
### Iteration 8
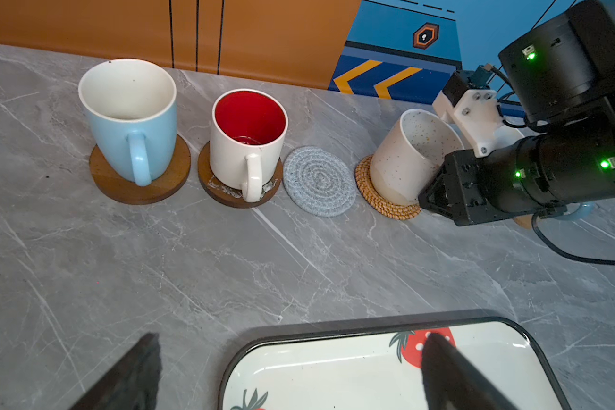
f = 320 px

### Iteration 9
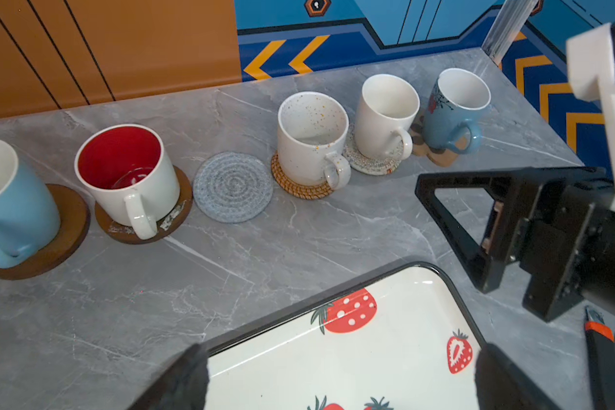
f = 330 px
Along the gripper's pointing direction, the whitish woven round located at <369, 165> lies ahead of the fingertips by 40.2 centimeters.
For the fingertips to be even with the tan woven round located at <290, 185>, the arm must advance 35.5 centimeters.
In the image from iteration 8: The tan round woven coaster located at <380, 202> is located 36.5 centimeters from the end effector's fingertips.
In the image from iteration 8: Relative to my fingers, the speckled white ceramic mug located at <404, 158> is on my right.
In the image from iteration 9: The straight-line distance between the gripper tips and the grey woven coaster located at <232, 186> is 39.1 centimeters.
